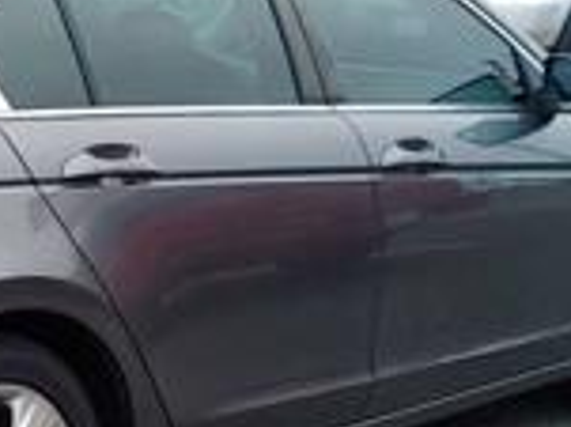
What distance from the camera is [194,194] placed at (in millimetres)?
4138

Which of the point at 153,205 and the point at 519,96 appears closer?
the point at 153,205

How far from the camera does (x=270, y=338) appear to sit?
4370 millimetres

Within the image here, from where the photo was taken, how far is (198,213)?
4.14m

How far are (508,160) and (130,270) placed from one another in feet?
4.92

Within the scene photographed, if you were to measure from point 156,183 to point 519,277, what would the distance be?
147 cm

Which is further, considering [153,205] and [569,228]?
[569,228]

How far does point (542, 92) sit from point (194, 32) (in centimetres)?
130

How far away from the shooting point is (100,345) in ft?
13.0

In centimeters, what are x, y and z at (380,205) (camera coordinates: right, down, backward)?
(22, -2, -466)

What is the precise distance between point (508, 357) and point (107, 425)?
1.49 meters

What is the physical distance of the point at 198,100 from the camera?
170 inches

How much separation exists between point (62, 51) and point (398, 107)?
3.65 ft

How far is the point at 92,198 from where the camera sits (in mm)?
3906

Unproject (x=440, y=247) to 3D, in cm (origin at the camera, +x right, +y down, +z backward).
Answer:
(37, 8, -488)

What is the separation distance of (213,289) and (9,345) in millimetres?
591

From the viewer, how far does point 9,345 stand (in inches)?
147

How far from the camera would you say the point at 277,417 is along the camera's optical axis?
445 cm

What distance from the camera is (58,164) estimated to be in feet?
12.6

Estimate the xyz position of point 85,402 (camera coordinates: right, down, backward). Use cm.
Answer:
(-40, 38, -394)
